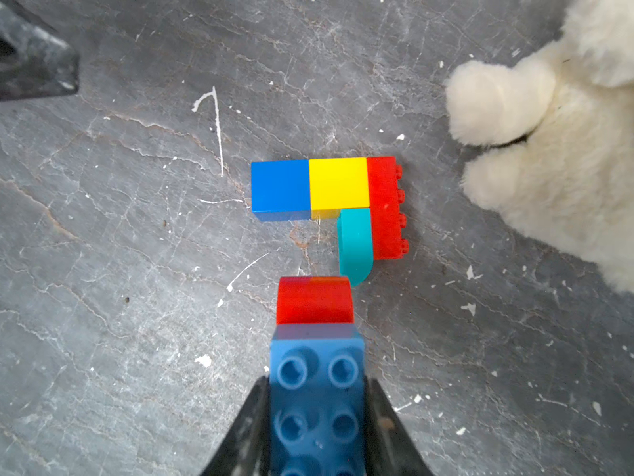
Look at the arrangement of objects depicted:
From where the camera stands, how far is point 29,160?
207mm

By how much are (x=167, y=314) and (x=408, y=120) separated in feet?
0.746

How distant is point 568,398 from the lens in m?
0.188

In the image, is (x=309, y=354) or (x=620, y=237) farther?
(x=620, y=237)

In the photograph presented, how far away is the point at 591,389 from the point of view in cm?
18.9

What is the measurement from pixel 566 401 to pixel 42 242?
398 mm

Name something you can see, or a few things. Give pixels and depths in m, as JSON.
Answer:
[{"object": "teal brick", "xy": [354, 242], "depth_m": 0.168}, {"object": "light blue brick", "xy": [318, 371], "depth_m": 0.081}]

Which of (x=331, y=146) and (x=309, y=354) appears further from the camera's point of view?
(x=331, y=146)

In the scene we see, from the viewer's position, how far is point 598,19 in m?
0.100

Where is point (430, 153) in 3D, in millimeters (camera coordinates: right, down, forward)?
(89, -62, 206)

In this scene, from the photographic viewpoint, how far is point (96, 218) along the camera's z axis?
20.2cm

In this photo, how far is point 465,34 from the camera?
21.7 centimetres

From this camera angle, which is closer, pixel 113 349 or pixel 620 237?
pixel 620 237

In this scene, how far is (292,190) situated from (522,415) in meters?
0.220

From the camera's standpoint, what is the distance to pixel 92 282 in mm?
197

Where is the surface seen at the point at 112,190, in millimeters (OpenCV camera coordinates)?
(-154, -33, 204)

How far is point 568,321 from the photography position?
194mm

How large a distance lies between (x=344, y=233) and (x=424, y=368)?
0.110 meters
